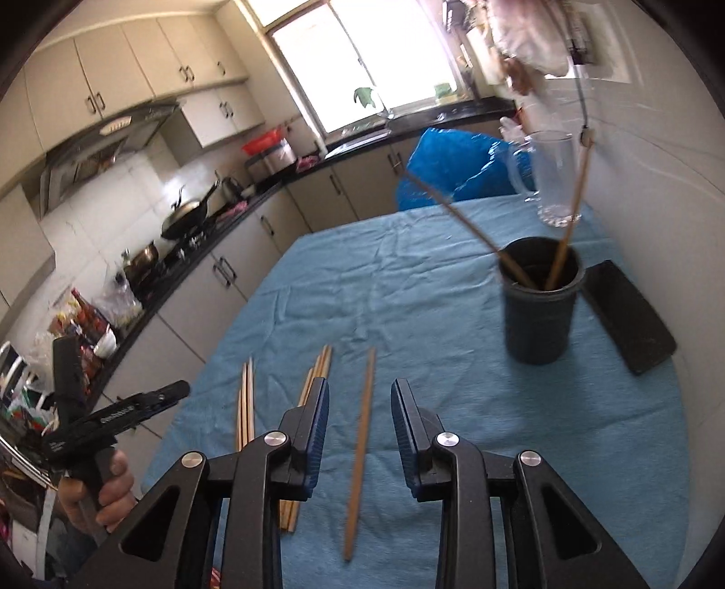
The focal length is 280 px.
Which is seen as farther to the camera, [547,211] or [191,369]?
[191,369]

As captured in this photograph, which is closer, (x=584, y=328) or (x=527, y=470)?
(x=527, y=470)

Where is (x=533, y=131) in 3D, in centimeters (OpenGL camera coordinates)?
(72.9, 75.9, -79.5)

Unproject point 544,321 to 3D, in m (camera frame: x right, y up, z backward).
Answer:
(0.152, -0.006, -0.190)

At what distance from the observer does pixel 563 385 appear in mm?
202

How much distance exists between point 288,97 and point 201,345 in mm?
1862

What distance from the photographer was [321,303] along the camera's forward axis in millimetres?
459

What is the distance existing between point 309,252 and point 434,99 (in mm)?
1688

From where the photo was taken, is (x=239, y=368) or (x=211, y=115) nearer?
(x=239, y=368)

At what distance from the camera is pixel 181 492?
51 mm

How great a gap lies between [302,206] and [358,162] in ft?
1.638

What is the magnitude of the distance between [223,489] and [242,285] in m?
1.357

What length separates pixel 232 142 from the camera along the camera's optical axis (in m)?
1.798

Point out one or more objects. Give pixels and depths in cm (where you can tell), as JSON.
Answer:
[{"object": "blue plastic bag", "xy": [449, 168], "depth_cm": 70.8}, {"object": "dark cup", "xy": [539, 317], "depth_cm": 19.1}, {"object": "black flat slab", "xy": [628, 317]}, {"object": "glass mug", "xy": [551, 181]}]

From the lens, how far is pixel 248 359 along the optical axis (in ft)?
1.412

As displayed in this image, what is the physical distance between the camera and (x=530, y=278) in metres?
0.228

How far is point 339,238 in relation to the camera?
0.626 meters

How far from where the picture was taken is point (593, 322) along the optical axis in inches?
8.86
